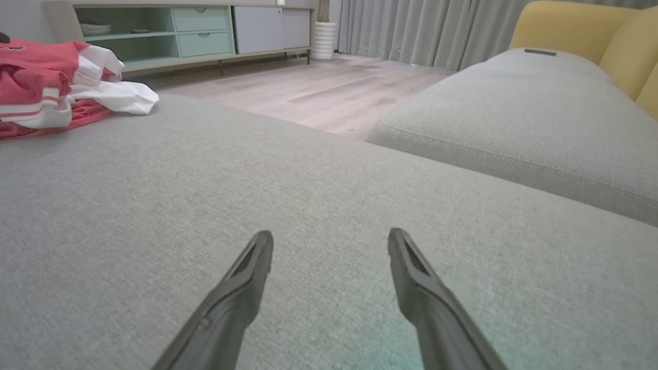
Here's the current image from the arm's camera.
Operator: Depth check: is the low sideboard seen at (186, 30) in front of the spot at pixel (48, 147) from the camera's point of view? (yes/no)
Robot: No
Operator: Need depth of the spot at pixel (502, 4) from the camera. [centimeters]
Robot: 294.6 cm
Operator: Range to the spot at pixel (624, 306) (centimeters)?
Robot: 13.5 cm
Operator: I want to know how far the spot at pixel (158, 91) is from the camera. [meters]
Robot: 1.921 m
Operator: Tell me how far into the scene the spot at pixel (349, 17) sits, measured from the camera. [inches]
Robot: 151.7 in
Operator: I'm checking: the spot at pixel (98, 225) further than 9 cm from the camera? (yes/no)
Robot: Yes
